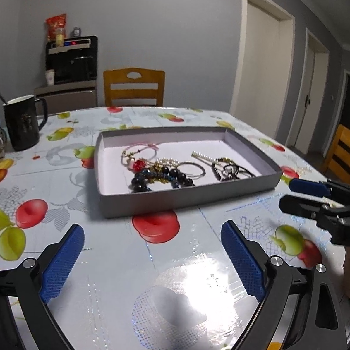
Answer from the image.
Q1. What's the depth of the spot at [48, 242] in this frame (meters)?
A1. 0.150 m

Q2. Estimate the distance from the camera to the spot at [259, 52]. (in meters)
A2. 1.490 m

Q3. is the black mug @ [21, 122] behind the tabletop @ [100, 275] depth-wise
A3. yes

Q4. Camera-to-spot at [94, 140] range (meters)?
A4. 0.364 m

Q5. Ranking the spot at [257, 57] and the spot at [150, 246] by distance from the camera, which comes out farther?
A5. the spot at [257, 57]

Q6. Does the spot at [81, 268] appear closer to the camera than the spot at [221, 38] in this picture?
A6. yes

